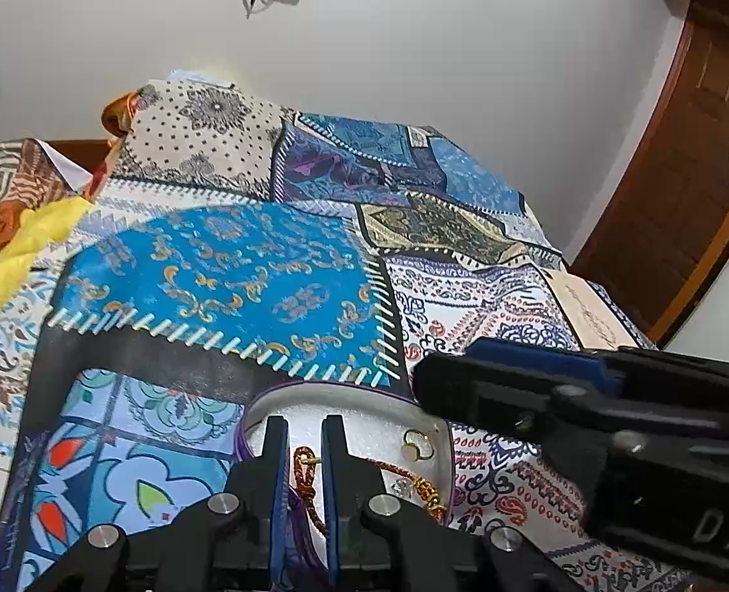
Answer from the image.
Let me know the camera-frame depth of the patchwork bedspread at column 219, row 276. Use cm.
Around 23.8 centimeters.
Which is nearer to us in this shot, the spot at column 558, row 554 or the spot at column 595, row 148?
The spot at column 558, row 554 is closest.
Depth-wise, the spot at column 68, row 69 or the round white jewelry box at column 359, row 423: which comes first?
Closer: the round white jewelry box at column 359, row 423
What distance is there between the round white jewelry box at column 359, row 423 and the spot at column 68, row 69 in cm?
About 151.0 centimeters.
